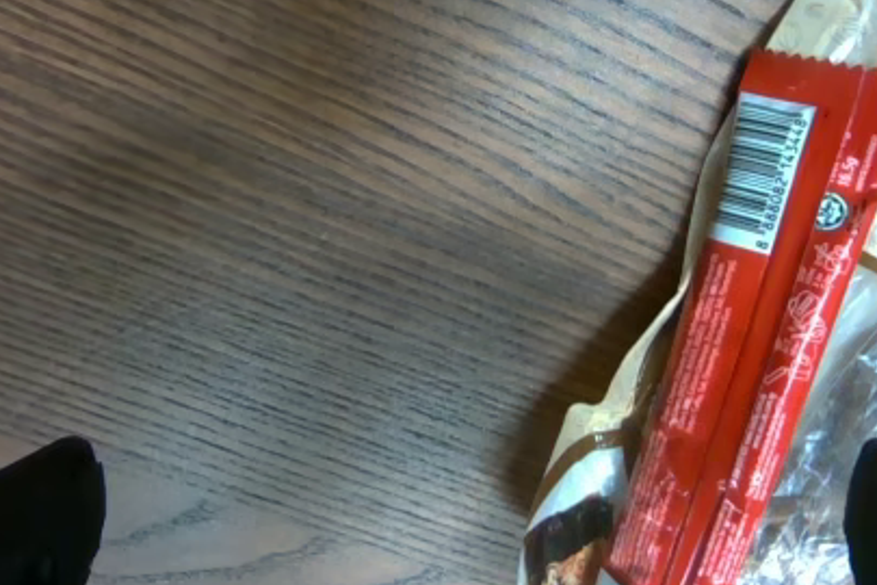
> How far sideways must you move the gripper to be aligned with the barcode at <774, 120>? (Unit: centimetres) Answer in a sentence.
The left/right gap between the gripper fingers and the barcode at <774, 120> measures 6.6 cm right.
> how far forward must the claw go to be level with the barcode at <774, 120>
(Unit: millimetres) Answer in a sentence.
To be level with the barcode at <774, 120>, the gripper must still advance 74 mm.
